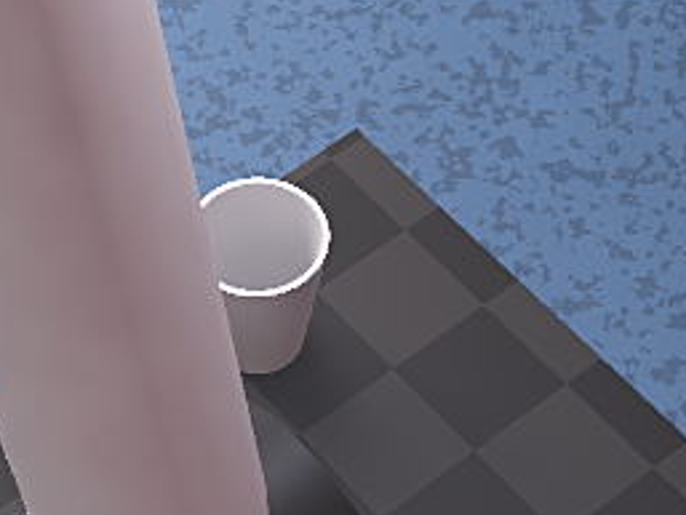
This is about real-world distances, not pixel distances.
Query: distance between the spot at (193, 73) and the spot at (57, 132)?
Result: 0.616 meters
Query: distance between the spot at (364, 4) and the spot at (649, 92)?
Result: 0.161 meters
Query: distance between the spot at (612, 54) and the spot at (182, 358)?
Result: 0.589 meters
